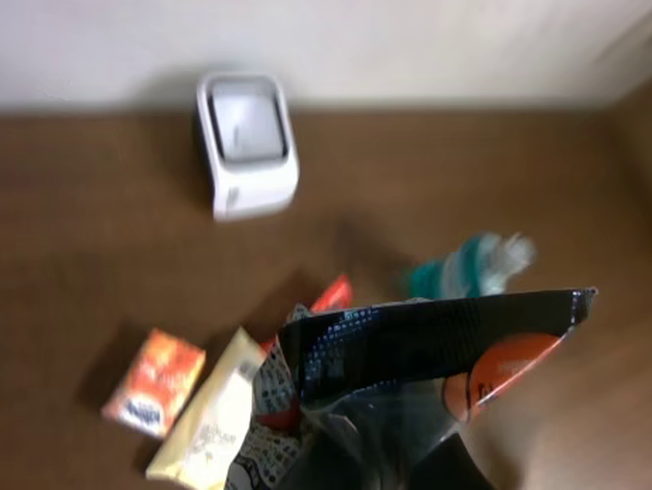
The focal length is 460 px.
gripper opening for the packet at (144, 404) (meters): 0.051
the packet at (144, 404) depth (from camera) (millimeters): 375
